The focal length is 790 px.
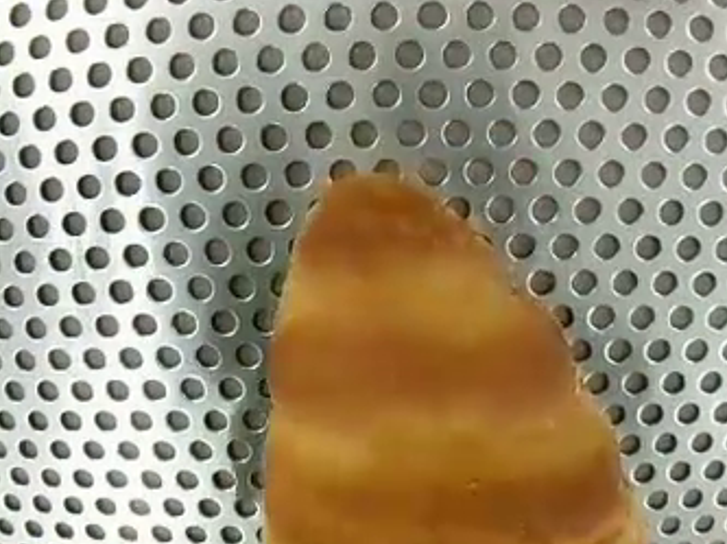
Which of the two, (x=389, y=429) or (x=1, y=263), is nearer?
(x=389, y=429)

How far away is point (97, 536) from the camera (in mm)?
169

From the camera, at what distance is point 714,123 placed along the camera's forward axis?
0.446 ft

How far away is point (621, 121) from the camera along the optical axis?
13.7 cm

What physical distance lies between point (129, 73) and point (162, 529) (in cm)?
9.8

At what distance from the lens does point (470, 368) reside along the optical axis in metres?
0.11

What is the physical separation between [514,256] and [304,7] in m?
0.06

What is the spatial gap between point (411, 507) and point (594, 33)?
0.09 m

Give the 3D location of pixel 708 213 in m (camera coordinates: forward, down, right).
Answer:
(0.141, -0.013, 0.065)

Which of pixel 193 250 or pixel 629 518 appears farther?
pixel 193 250

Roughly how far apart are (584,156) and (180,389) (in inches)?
3.58

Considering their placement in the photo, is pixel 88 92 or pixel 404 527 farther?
pixel 88 92

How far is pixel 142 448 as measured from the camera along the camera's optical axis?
0.16m

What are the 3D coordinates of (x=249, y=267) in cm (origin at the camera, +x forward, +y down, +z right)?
(14.9, -0.1, -2.2)

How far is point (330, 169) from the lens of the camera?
0.14 metres

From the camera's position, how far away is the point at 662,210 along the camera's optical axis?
0.14 metres

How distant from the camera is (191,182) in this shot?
0.14 meters

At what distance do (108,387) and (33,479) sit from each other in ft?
0.10

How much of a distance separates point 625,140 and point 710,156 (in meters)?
0.02

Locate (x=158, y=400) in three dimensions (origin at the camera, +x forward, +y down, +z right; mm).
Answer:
(158, 26, -42)

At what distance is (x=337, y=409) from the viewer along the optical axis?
0.12 m
